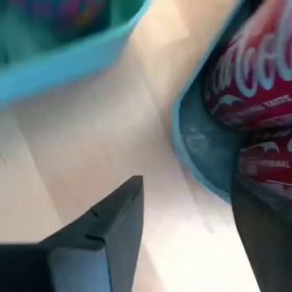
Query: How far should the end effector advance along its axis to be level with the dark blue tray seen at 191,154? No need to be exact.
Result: 9 cm
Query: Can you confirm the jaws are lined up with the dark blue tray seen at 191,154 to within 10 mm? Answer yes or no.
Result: no
